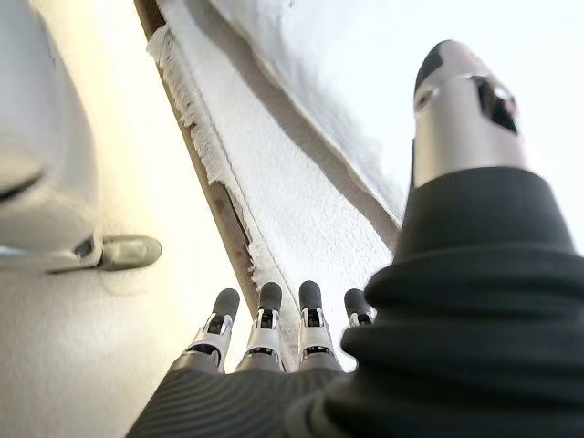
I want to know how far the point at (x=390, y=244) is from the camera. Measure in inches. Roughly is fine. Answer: 16
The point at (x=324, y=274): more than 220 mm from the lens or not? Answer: yes
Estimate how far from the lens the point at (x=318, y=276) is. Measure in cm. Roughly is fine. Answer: 41
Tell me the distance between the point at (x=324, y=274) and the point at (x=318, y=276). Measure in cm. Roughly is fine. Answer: 1
